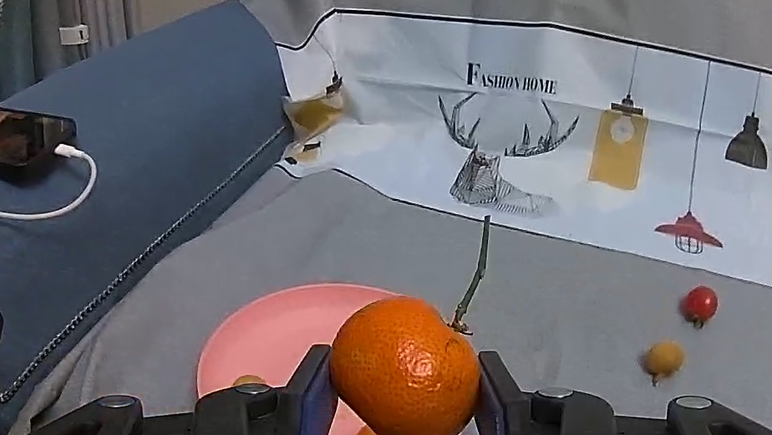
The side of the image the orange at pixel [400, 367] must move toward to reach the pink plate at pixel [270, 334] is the left.
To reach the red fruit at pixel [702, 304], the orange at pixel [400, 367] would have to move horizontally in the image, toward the right.
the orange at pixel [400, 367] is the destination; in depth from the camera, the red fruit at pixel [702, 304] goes closer
